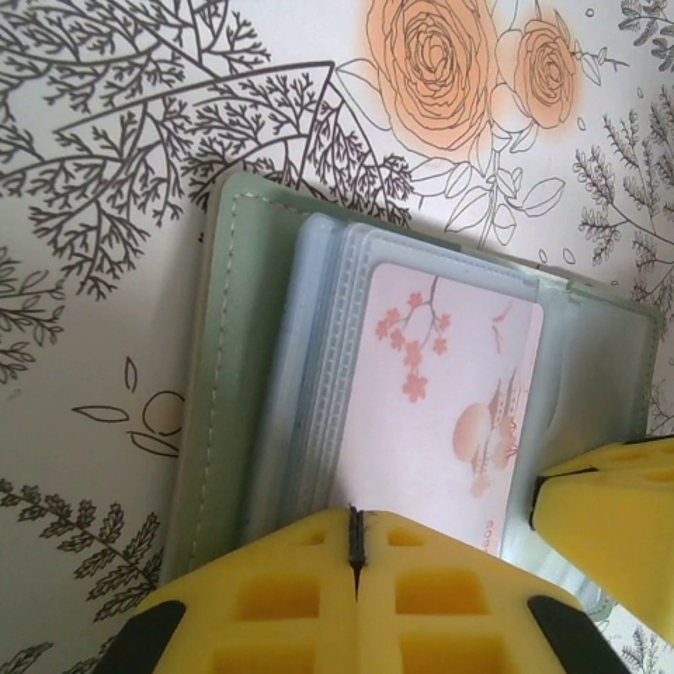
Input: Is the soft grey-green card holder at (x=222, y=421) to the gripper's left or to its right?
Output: Left
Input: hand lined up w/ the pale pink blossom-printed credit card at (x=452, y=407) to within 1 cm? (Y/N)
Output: N
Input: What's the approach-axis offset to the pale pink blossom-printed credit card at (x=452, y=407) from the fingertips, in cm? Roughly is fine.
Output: 3 cm
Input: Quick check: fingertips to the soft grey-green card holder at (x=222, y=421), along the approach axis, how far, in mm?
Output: 6 mm
